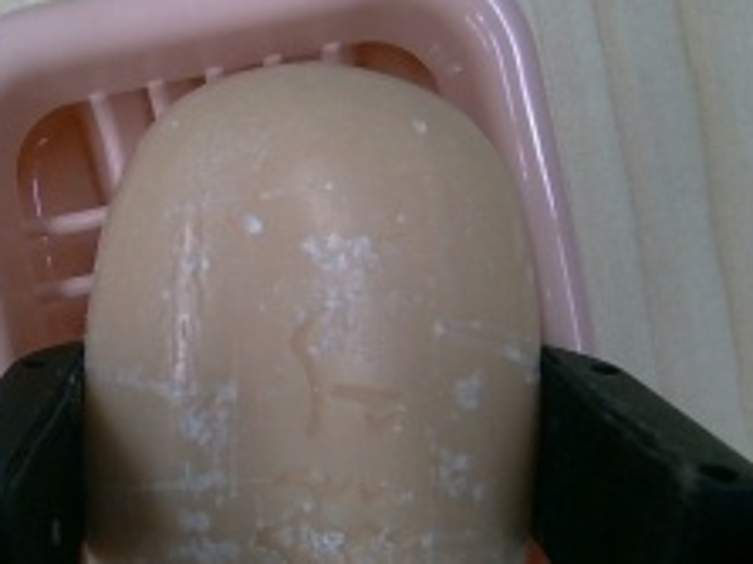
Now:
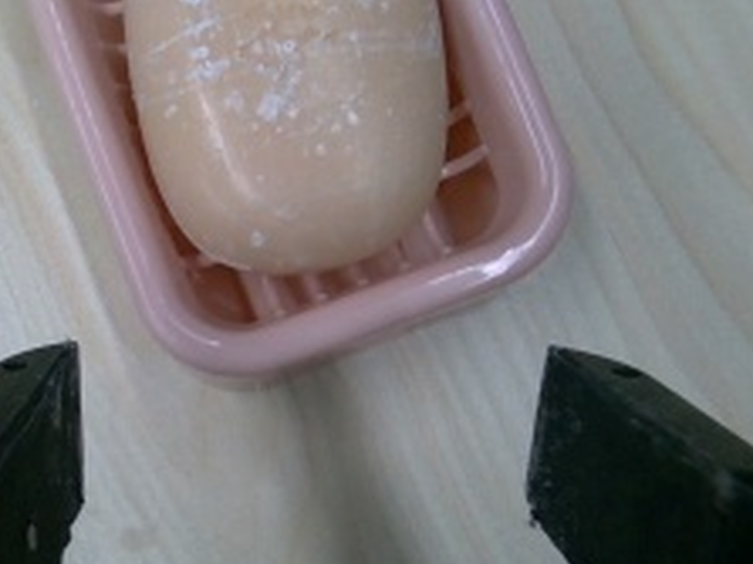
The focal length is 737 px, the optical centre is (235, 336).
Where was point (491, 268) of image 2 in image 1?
out of view
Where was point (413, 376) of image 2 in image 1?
out of view
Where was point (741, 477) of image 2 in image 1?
on the gripper
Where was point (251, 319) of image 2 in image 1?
out of view
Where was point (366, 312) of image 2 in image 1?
out of view
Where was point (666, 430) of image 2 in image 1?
on the gripper
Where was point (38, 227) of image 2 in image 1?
out of view
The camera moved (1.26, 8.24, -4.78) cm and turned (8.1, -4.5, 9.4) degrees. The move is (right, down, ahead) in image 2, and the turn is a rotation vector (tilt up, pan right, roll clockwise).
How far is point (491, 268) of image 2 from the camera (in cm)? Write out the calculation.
Same point in image 1: out of view, so can't triangulate
Estimated depth ~ 13.3 cm
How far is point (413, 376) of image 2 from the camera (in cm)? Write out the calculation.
Same point in image 1: out of view, so can't triangulate
Estimated depth ~ 16.4 cm
